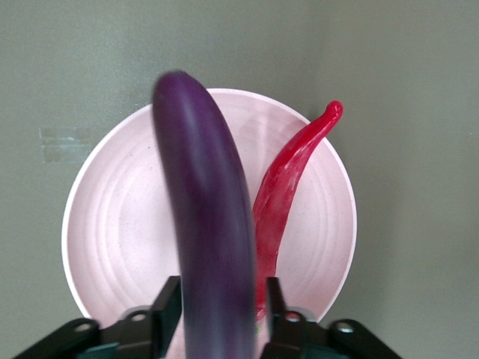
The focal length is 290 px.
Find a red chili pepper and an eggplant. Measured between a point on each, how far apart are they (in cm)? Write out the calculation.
Red chili pepper: at (273, 201), depth ≈ 20.3 cm
Eggplant: at (205, 177), depth ≈ 12.8 cm
Difference in the image plane ≈ 4.1 cm
Depth difference = 20.3 - 12.8 = 7.5 cm
Total distance = sqrt(difference in the image plane^2 + depth difference^2) = sqrt(4.1^2 + 7.5^2) = 8.5 cm
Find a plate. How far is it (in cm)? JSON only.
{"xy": [118, 246], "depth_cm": 20.0}
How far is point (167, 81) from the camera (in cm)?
13.6
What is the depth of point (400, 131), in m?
0.239
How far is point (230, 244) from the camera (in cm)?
12.7
